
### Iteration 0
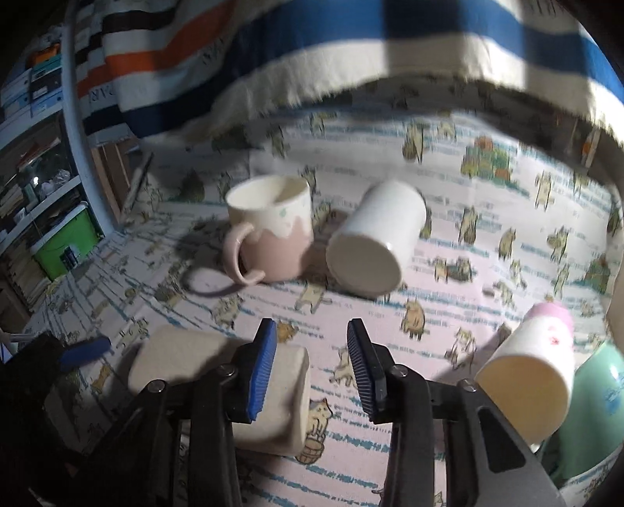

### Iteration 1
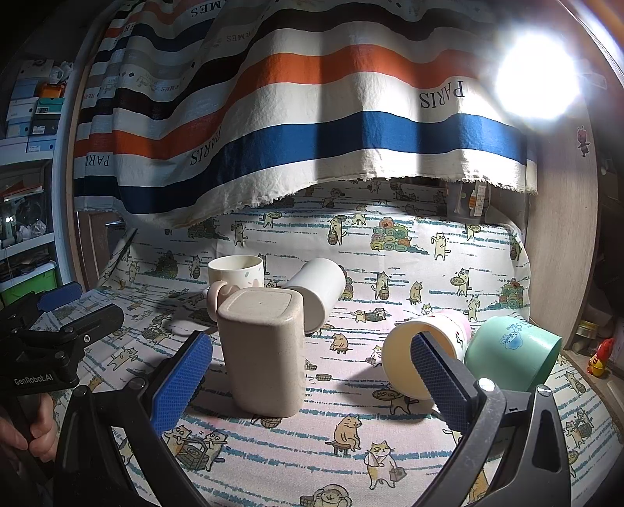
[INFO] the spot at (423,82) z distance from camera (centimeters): 32.7
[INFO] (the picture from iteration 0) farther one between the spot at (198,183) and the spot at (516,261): spot at (198,183)
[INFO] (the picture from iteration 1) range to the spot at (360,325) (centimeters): 33.8
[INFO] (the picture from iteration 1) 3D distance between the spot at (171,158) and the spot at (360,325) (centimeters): 51.8
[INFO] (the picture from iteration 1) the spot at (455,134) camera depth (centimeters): 30.3
